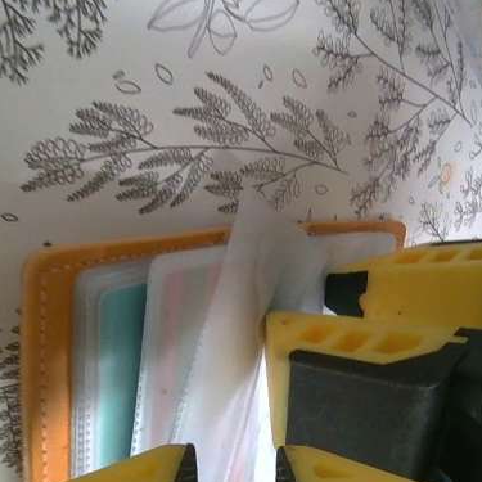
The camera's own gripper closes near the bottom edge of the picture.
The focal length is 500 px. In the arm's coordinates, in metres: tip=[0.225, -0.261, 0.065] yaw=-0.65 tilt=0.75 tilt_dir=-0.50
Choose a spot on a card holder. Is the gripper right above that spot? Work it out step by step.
Card holder: pixel (53, 270)
Going straight down, the gripper lands at: (120, 382)
Offset right in the picture ≈ -0.011 m
Offset up in the picture ≈ 0.031 m
Picture right, in the arm's axes = (cos(yaw), sin(yaw)) = (cos(-0.65), sin(-0.65)) = (0.796, -0.605)
Picture up, in the arm's axes = (-sin(yaw), cos(yaw)) = (0.605, 0.796)
Move = offset right * picture right + offset up * picture up = -0.011 * (0.796, -0.605) + 0.031 * (0.605, 0.796) = (0.010, 0.031) m
Target = tip + move = (0.225, -0.261) + (0.010, 0.031) = (0.235, -0.230) m
Length of the move = sqrt(0.010^2 + 0.031^2) = 0.033 m
Lined up (within 0.02 m)? 0.033 >= 0.02, so no
